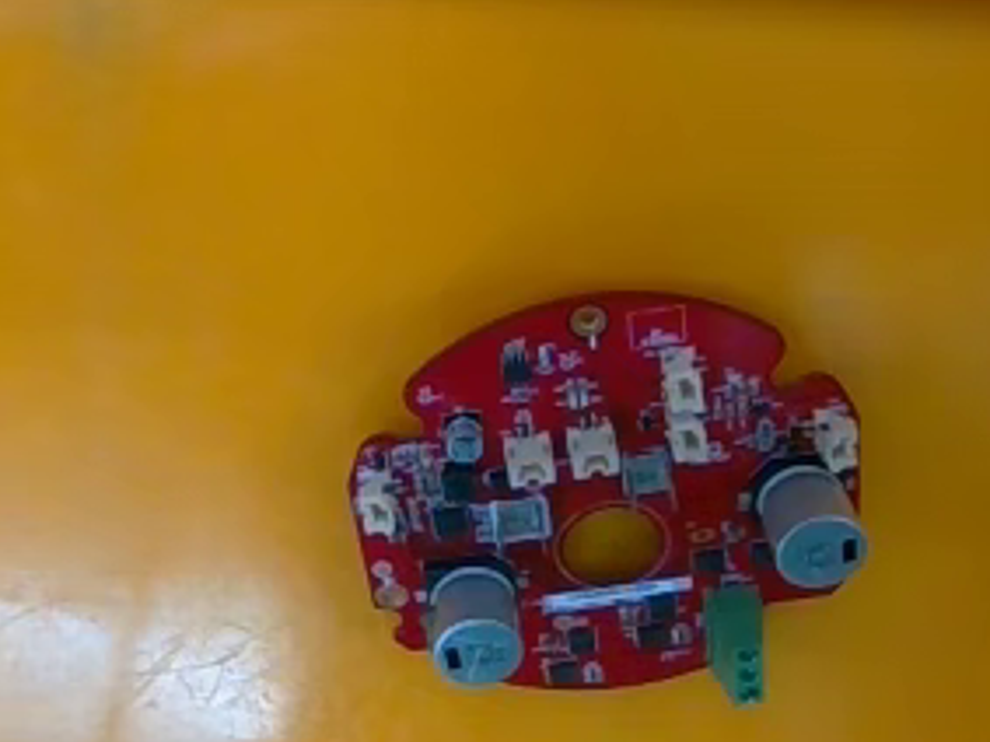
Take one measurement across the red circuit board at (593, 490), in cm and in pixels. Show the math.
Actual size ≈ 9.0 cm
Edges: (355, 504), (858, 476)
Size in the image = √((858 - 355)² + (504 - 476)²) = 504 px
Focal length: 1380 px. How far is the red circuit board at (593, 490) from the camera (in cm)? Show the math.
Depth = focal length × actual size / size in the image = 1380 × 9.0 / 504 = 24.6 cm
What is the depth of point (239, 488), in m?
0.261
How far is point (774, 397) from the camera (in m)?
0.242
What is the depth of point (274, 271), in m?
0.247
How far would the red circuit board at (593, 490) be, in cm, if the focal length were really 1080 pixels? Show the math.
Depth = focal length × actual size / size in the image = 1080 × 9.0 / 504 = 19.3 cm
